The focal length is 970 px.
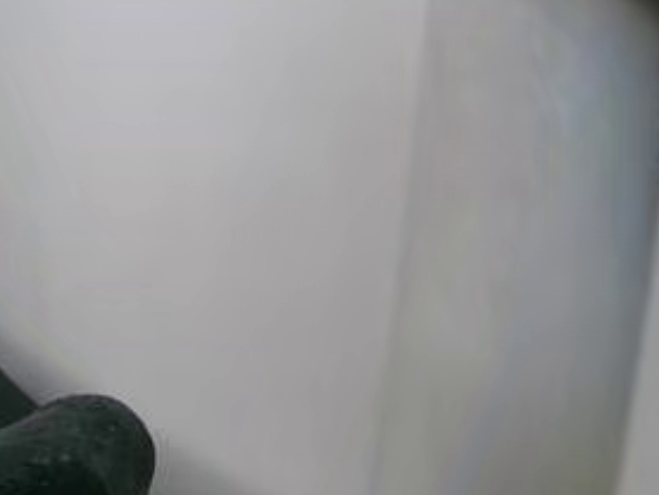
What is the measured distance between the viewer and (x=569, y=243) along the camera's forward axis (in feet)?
0.343

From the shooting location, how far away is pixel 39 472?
80 millimetres

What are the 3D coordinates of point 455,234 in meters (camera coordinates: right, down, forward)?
(0.014, -0.001, 0.108)

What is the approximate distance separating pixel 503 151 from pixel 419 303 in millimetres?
21

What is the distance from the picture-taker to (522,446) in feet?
0.356

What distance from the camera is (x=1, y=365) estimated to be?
2.744 ft

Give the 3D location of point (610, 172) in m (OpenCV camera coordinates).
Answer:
(0.030, -0.008, 0.102)

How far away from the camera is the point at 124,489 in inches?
3.59

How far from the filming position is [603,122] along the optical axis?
0.329 feet

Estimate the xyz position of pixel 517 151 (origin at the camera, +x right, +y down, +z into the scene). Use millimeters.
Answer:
(20, -10, 103)

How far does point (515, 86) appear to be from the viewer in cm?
10.1

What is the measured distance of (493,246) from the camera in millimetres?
106

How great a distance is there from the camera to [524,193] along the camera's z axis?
0.340 ft
